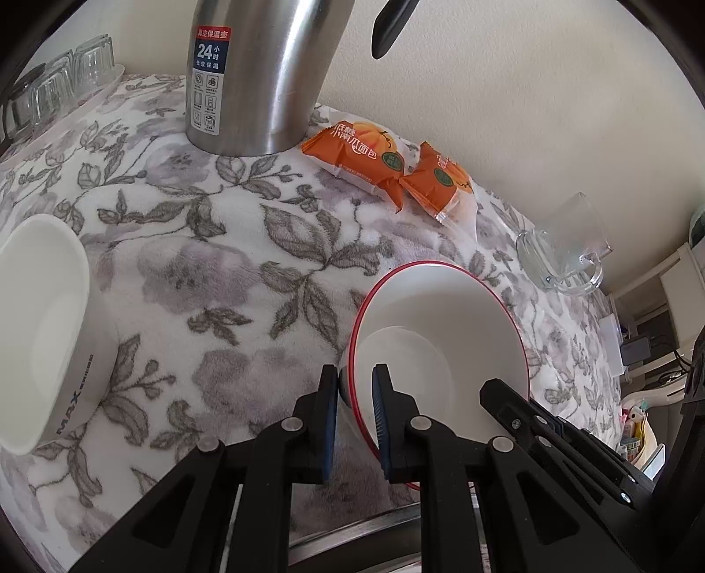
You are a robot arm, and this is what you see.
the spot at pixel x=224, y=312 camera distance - 14.5 cm
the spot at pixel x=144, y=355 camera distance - 11.8 cm
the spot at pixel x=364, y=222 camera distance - 20.6 cm
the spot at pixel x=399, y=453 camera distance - 6.9 cm
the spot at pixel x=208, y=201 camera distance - 16.4 cm
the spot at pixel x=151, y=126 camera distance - 17.5 cm
